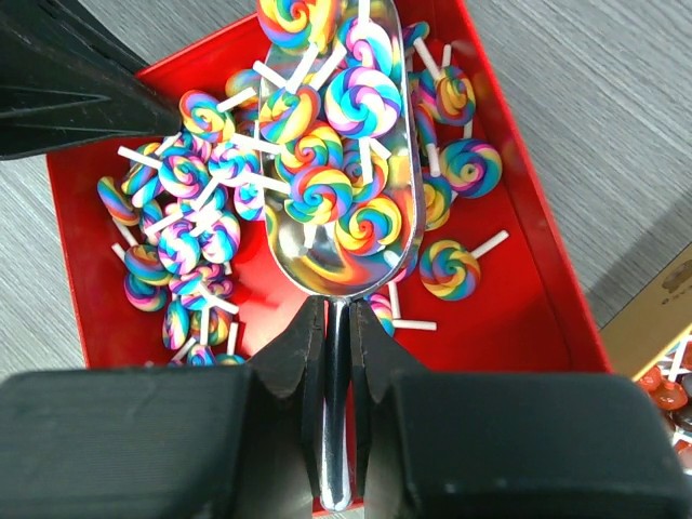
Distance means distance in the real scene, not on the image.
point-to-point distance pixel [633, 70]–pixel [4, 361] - 16.1 in
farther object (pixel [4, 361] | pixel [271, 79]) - pixel [4, 361]
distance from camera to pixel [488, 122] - 7.2 in
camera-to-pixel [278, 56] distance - 6.2 in
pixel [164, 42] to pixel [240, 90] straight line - 3.6 in
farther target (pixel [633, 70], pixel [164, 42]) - pixel [164, 42]
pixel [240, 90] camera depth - 7.5 in
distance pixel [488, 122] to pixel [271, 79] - 3.7 in
